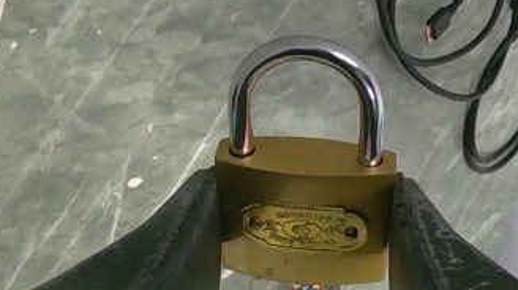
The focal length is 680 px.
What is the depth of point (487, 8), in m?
0.528
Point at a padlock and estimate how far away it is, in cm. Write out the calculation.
Location: (302, 186)
Endpoints: (215, 160), (395, 160)
Size in the image = 395 - 215 = 180 px
True size ≈ 3.6 cm
Depth = focal length * true size / size in the image = 680 * 3.6 / 180 = 13.6 cm
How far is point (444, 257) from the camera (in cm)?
9.6
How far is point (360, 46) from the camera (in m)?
0.433
